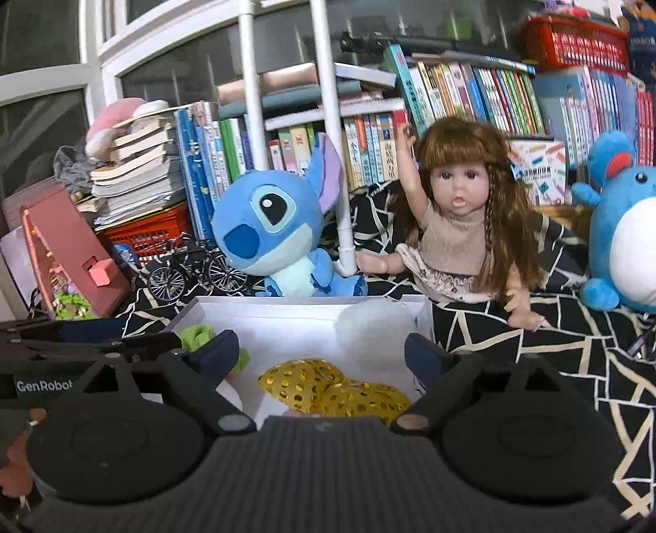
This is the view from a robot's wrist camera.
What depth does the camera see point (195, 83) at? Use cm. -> 64.9 centimeters
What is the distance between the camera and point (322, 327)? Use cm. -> 34.0 centimeters
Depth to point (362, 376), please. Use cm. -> 27.0 centimeters
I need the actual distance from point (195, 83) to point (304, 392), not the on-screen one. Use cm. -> 78.3 centimeters
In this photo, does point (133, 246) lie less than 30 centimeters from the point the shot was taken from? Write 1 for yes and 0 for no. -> 0
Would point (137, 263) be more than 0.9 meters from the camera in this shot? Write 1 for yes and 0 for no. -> 0
